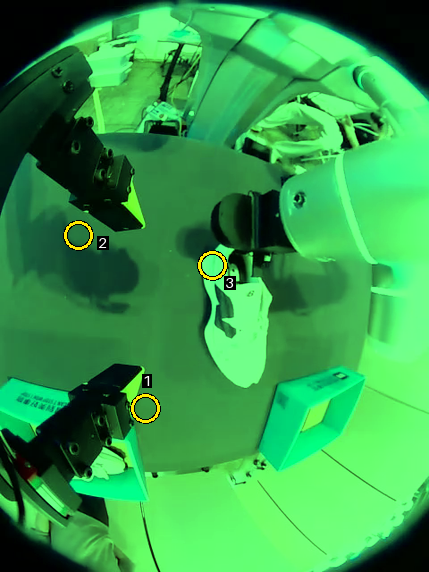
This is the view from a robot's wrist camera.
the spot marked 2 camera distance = 12.0 inches
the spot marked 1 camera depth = 14.9 inches
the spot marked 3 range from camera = 13.8 inches
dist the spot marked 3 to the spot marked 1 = 14.4 inches
